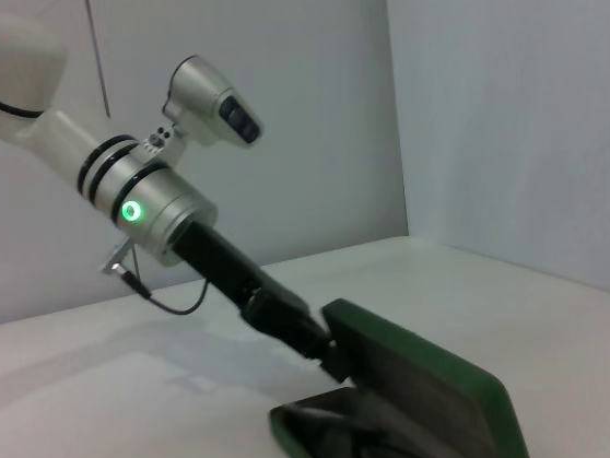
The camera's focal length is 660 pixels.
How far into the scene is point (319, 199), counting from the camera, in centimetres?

Roughly 89.2 cm from the viewpoint.

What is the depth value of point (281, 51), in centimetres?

81.1 cm from the camera.

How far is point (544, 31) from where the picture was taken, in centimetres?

The depth is 59.7 cm.

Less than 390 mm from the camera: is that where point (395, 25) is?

No.

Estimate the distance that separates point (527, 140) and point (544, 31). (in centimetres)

Best guess: 10.4 cm.

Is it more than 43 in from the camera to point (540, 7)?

No.

